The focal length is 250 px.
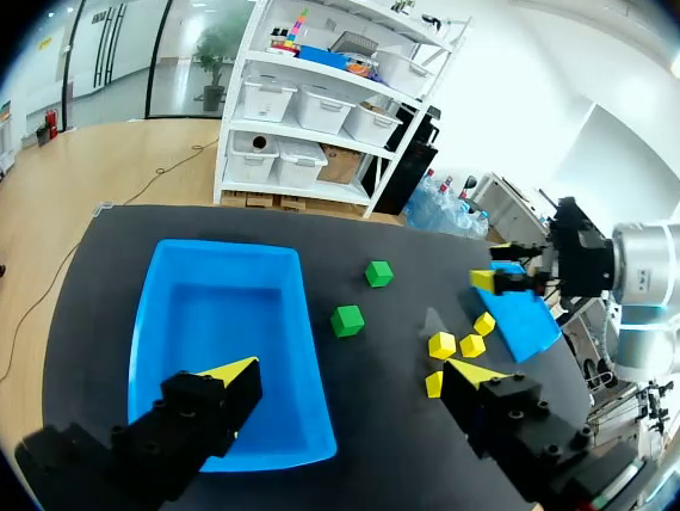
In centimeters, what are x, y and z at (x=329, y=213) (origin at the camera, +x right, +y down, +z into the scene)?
(-7.4, -30.8, 180.8)

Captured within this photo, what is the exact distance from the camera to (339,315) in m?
0.312

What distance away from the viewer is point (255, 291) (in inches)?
12.46

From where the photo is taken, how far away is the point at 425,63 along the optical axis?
4.708ft

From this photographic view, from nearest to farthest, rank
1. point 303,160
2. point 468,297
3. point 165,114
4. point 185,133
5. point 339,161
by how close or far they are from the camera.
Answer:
point 468,297, point 303,160, point 339,161, point 185,133, point 165,114

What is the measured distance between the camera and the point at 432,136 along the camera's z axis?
5.663ft

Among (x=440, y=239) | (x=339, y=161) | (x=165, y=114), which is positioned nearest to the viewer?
(x=440, y=239)

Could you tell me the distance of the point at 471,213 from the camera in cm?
194.1

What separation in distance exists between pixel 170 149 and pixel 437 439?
2.463 meters

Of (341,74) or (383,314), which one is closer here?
(383,314)

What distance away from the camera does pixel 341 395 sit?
0.260 m

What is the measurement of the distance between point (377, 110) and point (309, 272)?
54.88 inches

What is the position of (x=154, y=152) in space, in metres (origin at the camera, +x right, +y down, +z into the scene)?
(-1.600, -0.913, 1.593)

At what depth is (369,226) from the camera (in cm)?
52.5

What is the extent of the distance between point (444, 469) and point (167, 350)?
1.213ft

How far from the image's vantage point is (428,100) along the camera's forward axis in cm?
131.1

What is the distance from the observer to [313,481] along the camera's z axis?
6.94 inches

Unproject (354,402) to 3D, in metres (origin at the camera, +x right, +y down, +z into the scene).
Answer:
(0.016, 0.173, 0.259)

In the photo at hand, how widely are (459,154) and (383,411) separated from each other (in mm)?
2455

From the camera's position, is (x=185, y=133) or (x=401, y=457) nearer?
(x=401, y=457)

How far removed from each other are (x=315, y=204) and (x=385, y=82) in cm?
99.1

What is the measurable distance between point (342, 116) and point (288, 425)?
1487mm

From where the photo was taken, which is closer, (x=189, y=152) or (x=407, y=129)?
(x=407, y=129)
